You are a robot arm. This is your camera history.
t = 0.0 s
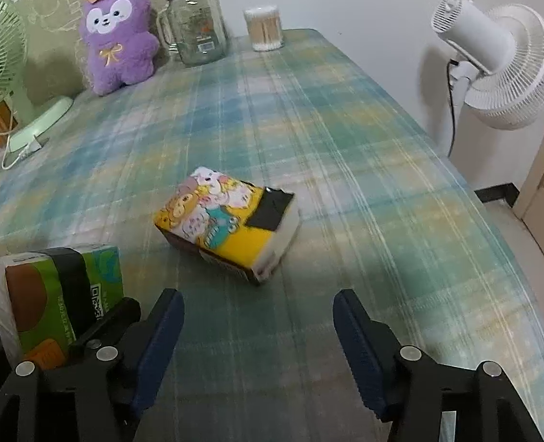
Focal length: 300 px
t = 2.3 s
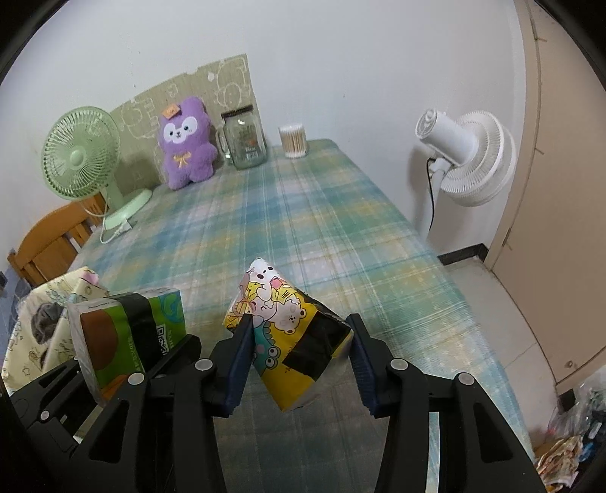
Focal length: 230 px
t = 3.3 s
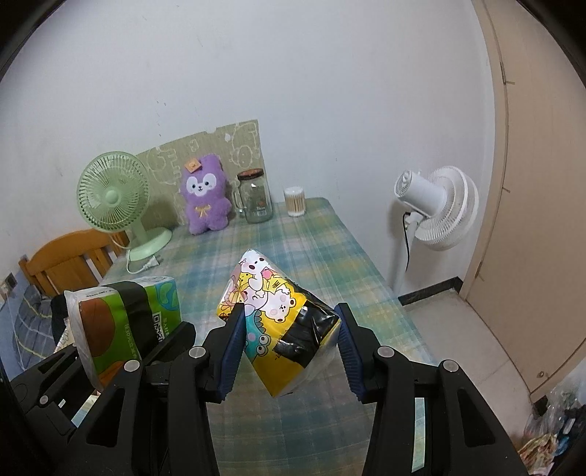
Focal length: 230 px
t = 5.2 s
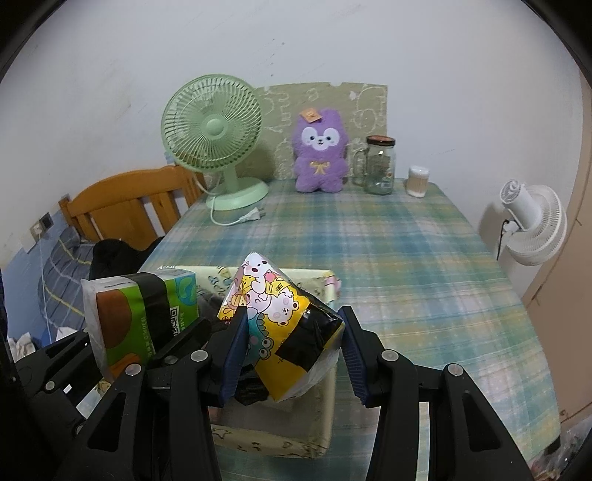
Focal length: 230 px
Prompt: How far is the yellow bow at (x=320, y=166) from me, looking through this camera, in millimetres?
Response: 519 millimetres from the camera.

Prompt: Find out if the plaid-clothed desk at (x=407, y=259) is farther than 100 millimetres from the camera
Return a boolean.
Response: True

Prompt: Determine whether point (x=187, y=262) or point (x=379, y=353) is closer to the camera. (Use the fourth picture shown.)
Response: Pretty sure it's point (x=379, y=353).

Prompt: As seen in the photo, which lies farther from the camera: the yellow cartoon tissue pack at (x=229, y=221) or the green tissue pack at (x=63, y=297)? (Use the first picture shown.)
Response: Looks like the yellow cartoon tissue pack.

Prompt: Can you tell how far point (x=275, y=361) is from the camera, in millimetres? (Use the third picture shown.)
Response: Close to 101 millimetres.

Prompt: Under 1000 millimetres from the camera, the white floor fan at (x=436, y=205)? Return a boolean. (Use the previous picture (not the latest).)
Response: True

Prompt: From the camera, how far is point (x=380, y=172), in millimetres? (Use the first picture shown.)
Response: 201 millimetres from the camera.

